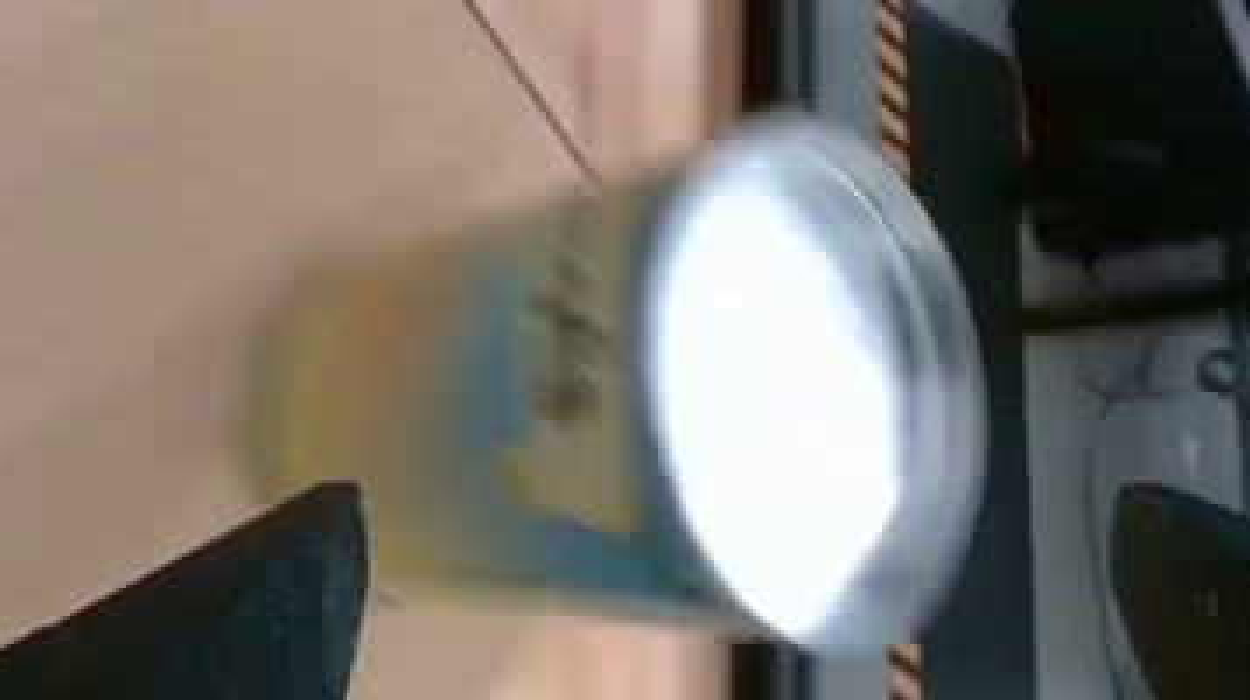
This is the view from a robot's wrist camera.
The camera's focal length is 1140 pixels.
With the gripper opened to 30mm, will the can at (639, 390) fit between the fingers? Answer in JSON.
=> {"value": false}
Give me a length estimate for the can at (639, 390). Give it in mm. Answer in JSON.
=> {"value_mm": 120}
